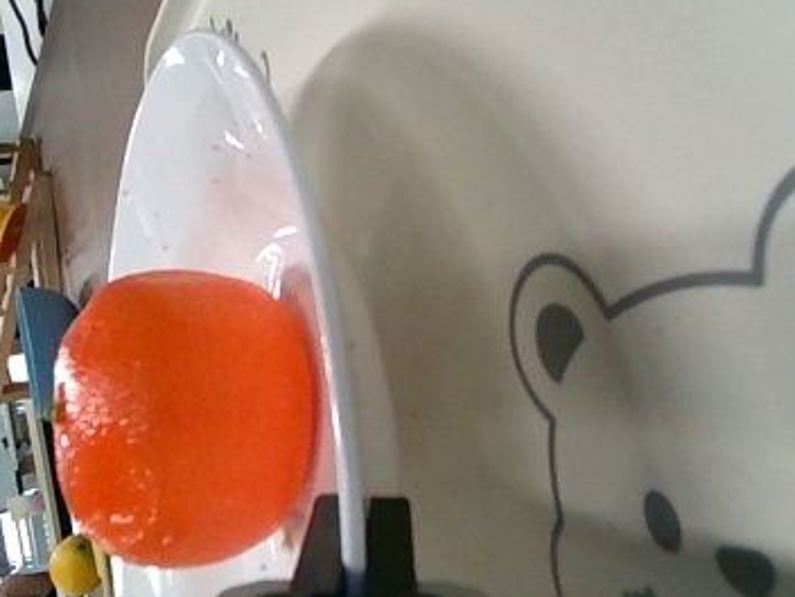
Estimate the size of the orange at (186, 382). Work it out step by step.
Real size ≈ 6.6 cm
Endpoints: (186, 272), (186, 564)
Apparent size = 564 - 272 = 292 px
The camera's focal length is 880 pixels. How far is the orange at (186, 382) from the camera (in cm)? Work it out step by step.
Depth = focal length × real size / apparent size = 880 × 6.6 / 292 = 19.9 cm
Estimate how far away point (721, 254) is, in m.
0.133
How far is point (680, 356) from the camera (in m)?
0.144
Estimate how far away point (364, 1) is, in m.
0.226
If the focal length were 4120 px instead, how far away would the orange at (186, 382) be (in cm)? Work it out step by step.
Depth = focal length × real size / apparent size = 4120 × 6.6 / 292 = 93.1 cm
